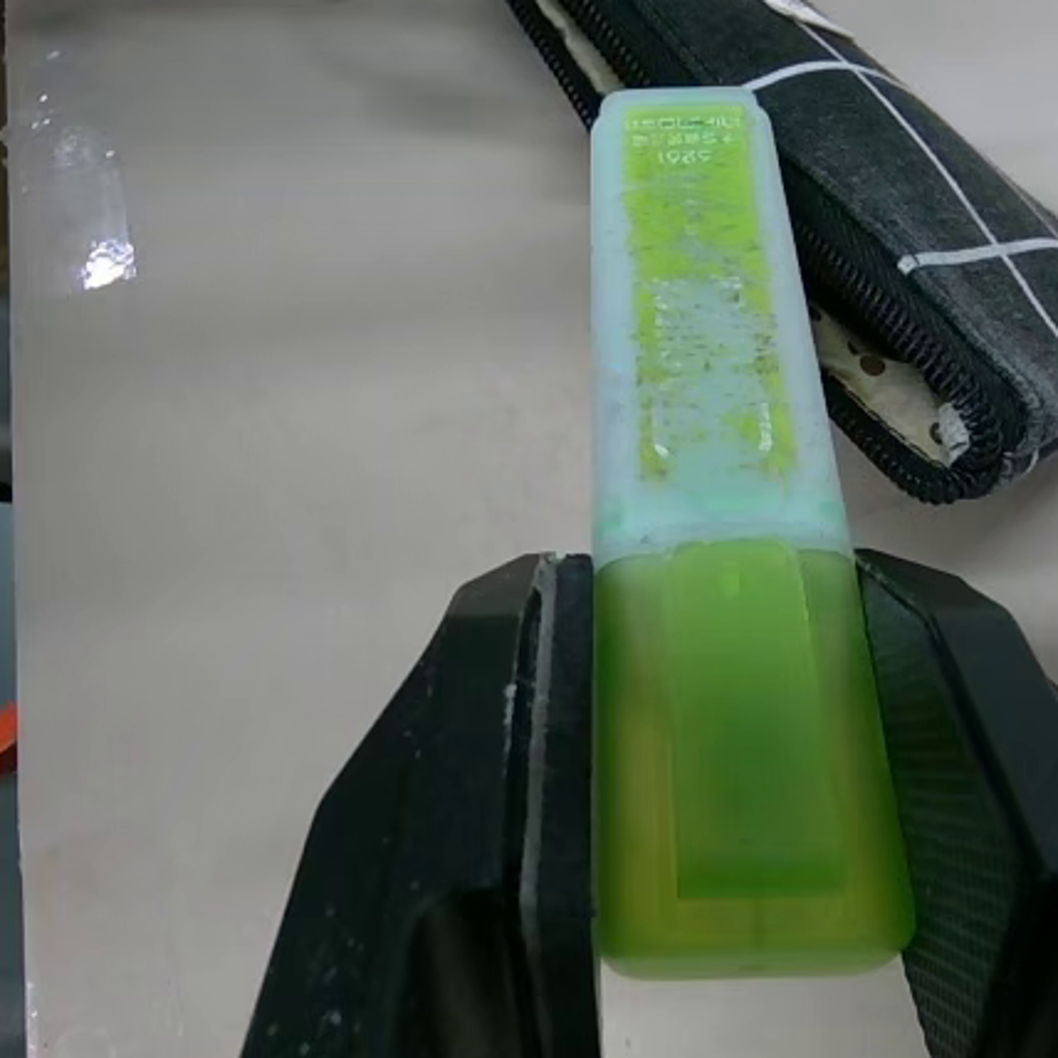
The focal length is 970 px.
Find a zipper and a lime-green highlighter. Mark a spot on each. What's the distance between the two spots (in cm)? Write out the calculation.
Zipper: at (836, 253), depth ≈ 15.0 cm
Lime-green highlighter: at (750, 829), depth ≈ 7.2 cm
Difference across the image ≈ 6.6 cm
Depth difference = 15.0 − 7.2 = 7.8 cm
Total distance = √(difference across the image² + depth difference²) = √(6.6² + 7.8²) = 10.2 cm
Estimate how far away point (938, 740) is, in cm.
7.0
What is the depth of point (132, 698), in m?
0.196
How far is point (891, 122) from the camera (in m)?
0.176
